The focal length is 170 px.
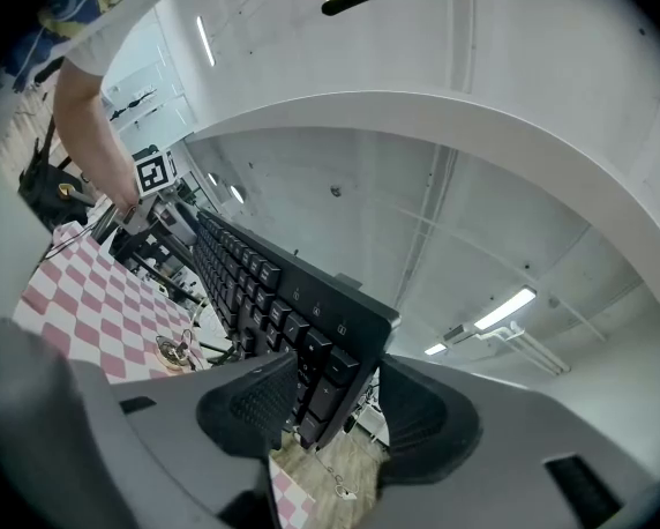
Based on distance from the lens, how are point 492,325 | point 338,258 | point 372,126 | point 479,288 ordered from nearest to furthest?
point 372,126 < point 492,325 < point 479,288 < point 338,258

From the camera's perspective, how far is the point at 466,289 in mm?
2654

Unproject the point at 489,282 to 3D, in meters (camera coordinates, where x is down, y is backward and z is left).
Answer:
(0.271, -2.173, -2.548)

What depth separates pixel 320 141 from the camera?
2.898 metres

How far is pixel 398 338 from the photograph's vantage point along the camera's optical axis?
18.704 ft

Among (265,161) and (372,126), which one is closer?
(372,126)

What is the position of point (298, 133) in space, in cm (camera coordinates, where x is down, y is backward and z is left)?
(-266.5, -307.9, 66.4)

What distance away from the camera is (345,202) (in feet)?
12.110

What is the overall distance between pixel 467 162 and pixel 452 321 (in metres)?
3.541

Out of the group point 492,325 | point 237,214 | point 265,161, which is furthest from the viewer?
point 237,214

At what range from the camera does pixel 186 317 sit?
0.873 m

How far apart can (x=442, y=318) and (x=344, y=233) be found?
3359 millimetres

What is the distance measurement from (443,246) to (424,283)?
4.073ft

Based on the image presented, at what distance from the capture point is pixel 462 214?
1.949 meters

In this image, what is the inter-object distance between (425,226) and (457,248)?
2.033 feet

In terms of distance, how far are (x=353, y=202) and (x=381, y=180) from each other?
94.6 centimetres

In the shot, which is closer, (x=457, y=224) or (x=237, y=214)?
(x=457, y=224)

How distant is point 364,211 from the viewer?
11.398 ft

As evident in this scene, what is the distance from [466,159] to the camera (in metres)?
1.455

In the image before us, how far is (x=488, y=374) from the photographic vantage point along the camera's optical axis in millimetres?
3002

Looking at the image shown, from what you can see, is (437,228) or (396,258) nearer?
(437,228)

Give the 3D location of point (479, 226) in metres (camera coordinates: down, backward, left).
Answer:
(-0.514, -1.853, -1.972)

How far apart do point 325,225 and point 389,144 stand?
10.276 ft
